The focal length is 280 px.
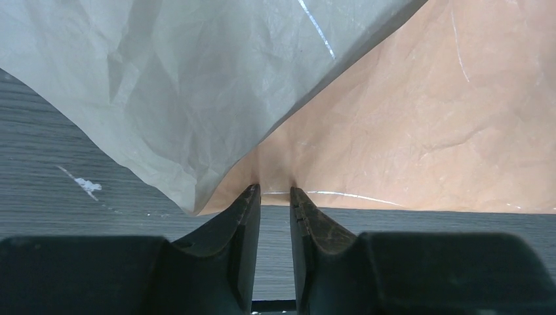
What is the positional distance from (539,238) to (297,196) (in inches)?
8.89

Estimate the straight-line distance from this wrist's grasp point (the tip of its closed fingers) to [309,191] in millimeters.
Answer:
21

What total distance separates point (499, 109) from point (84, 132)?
0.647ft

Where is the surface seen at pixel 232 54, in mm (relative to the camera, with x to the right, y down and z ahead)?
(-18, -41, 111)

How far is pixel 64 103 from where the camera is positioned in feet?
0.364

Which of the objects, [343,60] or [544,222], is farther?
[544,222]

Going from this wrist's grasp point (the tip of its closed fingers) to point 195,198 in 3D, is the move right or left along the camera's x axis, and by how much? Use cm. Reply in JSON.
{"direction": "left", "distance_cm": 4.0}

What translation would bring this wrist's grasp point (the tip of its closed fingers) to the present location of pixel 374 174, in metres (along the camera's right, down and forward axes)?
(0.056, -0.010, 0.005)

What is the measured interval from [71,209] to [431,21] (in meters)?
0.187

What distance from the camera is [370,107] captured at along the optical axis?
0.433 feet

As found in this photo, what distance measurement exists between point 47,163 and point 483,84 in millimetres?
204

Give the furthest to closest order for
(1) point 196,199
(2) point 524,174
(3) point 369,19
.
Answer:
(2) point 524,174
(1) point 196,199
(3) point 369,19

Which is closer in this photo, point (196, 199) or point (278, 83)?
point (278, 83)

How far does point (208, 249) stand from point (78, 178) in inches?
3.92

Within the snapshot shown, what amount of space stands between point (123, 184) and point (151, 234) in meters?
0.038

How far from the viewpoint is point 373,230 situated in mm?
186

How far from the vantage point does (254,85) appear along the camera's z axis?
0.118m

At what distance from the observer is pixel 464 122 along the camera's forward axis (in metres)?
0.144

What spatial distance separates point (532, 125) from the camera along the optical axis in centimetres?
15.2

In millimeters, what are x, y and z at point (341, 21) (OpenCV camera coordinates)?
(25, -53, 109)

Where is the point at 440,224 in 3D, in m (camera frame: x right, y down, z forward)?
(0.113, 0.046, 0.196)

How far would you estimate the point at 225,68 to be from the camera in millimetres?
113

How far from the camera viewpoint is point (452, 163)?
0.158 metres

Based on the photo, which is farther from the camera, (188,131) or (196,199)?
(196,199)

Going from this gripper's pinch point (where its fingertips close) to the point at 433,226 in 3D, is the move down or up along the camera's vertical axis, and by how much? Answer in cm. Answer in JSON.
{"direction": "down", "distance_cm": 2.9}

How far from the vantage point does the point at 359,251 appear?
3.6cm

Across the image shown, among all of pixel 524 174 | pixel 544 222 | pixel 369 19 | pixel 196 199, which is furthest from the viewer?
pixel 544 222
